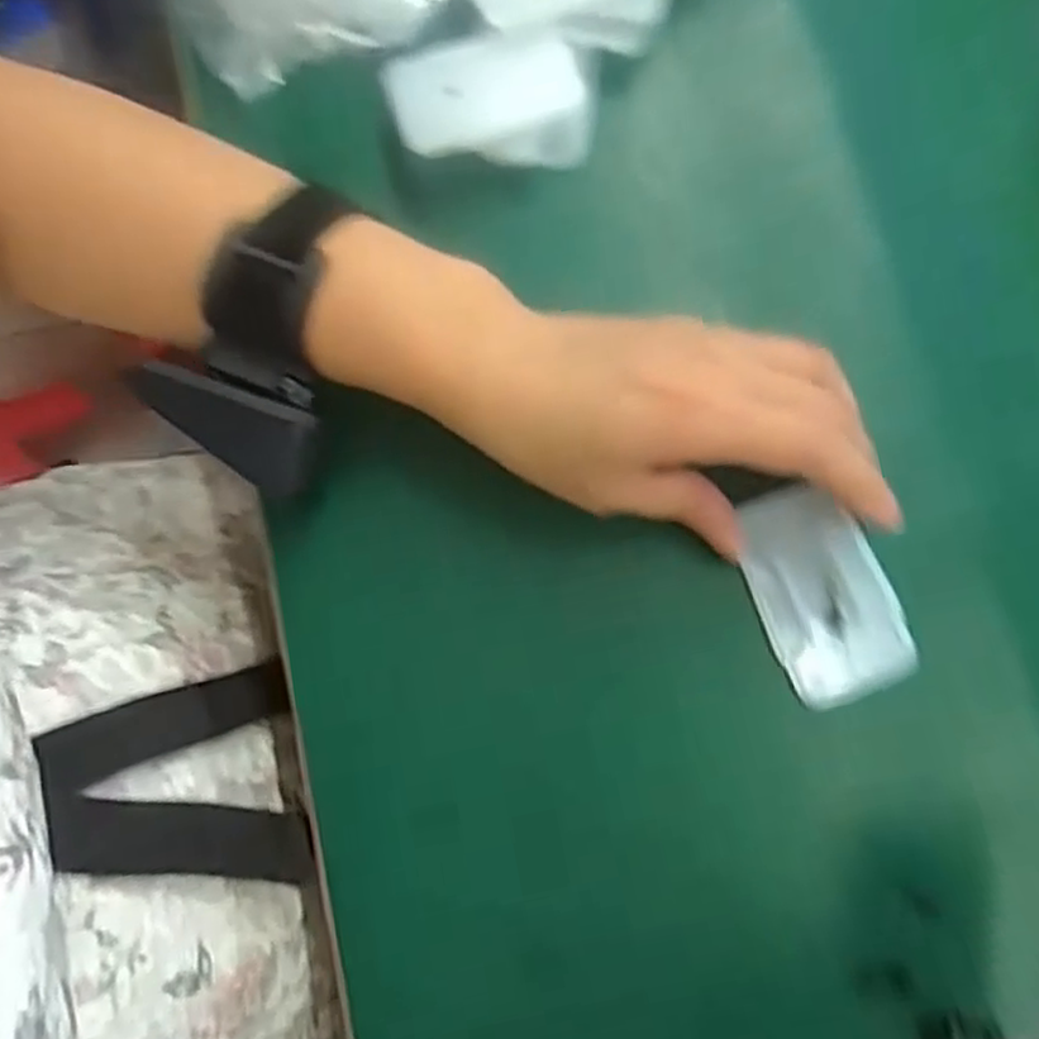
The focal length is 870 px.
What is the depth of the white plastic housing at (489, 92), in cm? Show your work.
Endpoints: (387, 102), (595, 102)
Actual size: about 7.9 cm
Size in the image = 595 - 387 = 208 px
Distance = focal length * actual size / size in the image = 870 * 7.9 / 208 = 33.0 cm
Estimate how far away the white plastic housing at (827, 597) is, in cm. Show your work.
Endpoints: (782, 487), (865, 697)
Actual size: about 7.8 cm
Size in the image = sqrt((865 - 782)^2 + (697 - 487)^2) = 226 px
Distance = focal length * actual size / size in the image = 870 * 7.8 / 226 = 30.0 cm
